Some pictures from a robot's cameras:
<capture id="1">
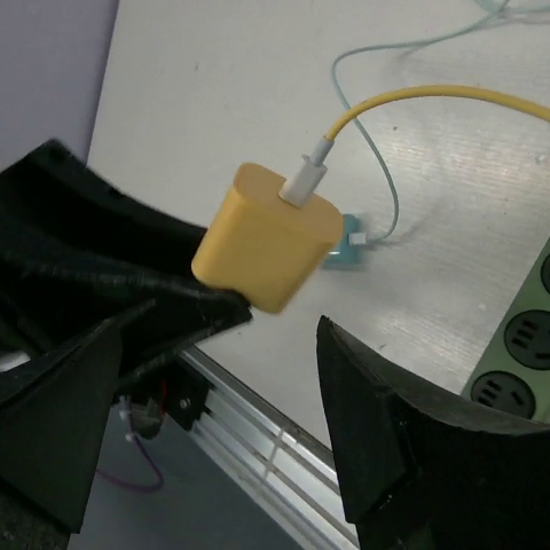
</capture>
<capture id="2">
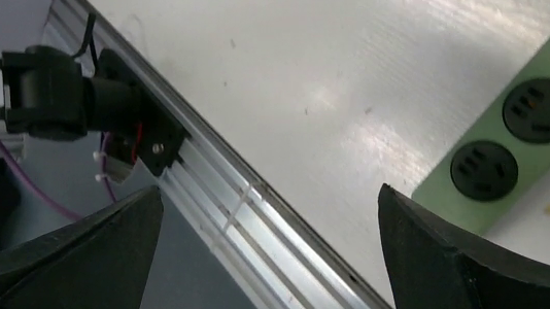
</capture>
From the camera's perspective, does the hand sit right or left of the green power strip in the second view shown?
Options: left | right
left
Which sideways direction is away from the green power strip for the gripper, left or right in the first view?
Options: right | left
left
